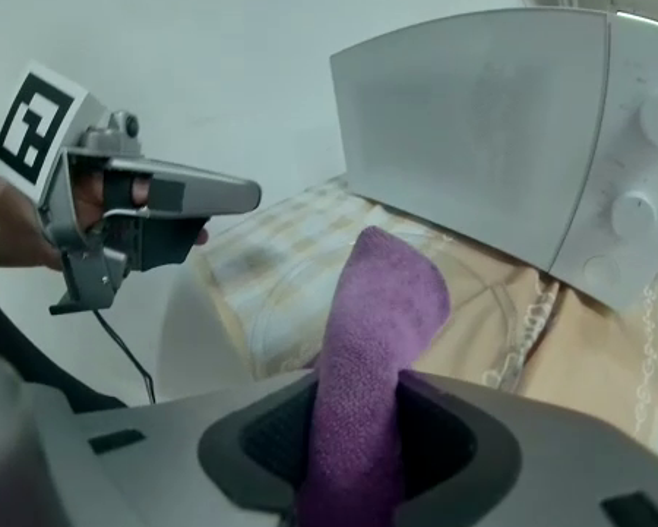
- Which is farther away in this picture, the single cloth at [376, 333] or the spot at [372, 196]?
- The spot at [372, 196].
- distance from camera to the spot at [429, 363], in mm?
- 150 mm.
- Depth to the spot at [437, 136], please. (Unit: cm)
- 21.3 cm.
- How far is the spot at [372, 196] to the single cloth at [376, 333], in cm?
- 33.0 cm.
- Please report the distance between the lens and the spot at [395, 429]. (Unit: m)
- 0.069 m.
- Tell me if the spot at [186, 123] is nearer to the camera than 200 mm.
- No.
